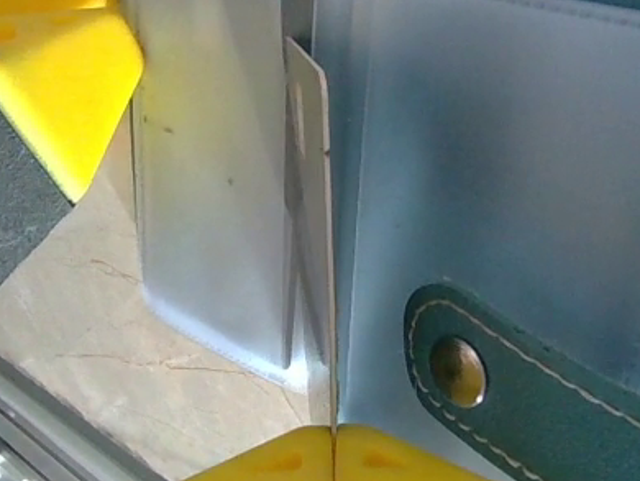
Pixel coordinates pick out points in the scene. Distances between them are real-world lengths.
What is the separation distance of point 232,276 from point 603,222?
86 millimetres

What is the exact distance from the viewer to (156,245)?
0.575ft

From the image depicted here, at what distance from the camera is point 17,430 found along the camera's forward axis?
362 millimetres

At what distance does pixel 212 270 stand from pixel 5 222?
49 millimetres

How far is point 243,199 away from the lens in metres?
0.146

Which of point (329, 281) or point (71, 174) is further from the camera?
point (71, 174)

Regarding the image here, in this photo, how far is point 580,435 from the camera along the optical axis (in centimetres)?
8.6

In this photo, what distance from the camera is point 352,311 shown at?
0.146m

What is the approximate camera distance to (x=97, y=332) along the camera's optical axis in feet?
0.810

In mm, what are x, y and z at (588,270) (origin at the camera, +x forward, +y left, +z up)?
(108, -45, -5)

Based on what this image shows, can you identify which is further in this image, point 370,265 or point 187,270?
point 187,270

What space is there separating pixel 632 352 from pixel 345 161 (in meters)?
0.063

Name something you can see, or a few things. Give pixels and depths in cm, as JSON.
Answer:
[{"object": "brass snap", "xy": [458, 373], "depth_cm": 9.7}, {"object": "thin card", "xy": [309, 151], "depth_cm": 11.5}]

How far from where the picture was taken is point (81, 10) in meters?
0.138

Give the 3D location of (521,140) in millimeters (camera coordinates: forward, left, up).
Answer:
(107, -34, 17)

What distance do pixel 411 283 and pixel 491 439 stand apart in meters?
0.042

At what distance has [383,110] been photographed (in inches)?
4.81

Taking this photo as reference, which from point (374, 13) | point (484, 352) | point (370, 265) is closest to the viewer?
point (484, 352)
